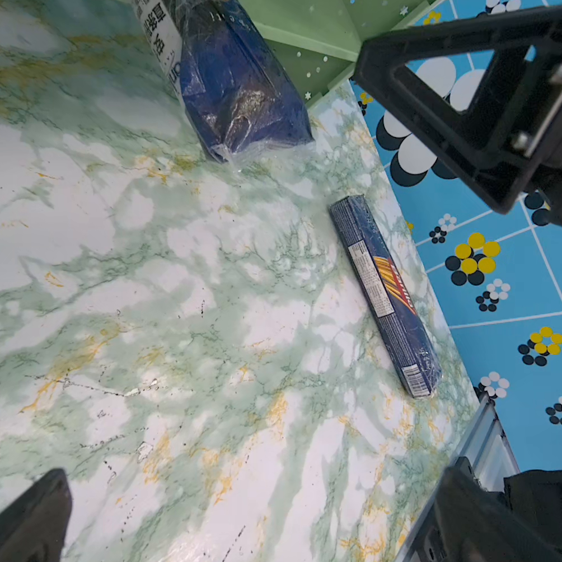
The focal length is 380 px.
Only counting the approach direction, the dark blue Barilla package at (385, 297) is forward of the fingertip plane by 15 in.
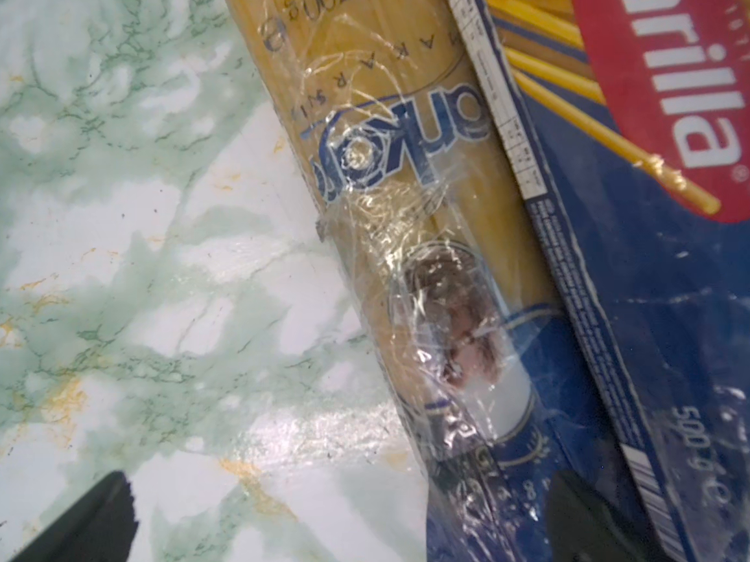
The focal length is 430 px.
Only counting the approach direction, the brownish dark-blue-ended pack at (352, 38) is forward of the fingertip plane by 3 in.
